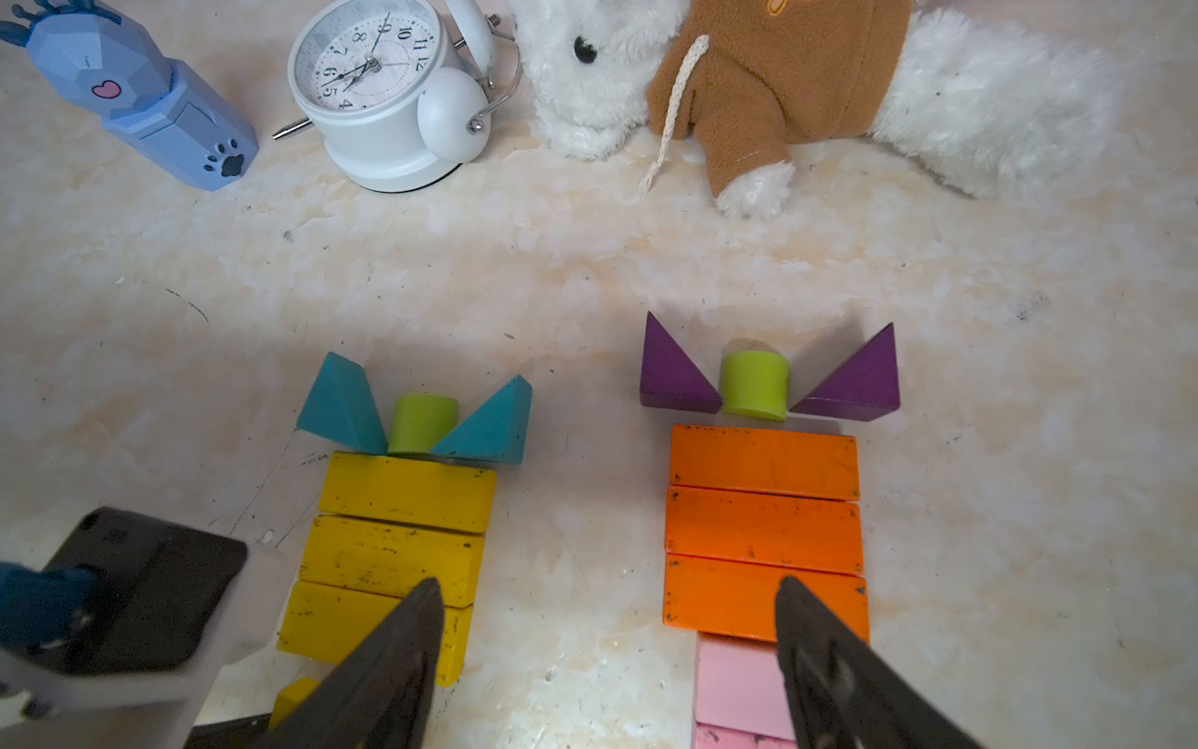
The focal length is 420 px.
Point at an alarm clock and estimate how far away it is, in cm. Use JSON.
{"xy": [384, 89], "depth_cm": 26.3}
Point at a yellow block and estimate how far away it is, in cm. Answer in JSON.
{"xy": [397, 490], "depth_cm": 22.2}
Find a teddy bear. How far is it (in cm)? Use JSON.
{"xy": [996, 102], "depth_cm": 20.4}
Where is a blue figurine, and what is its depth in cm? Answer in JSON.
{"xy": [193, 138], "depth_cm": 28.1}
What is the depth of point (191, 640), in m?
0.112
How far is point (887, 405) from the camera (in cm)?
19.6
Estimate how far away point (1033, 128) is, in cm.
20.1
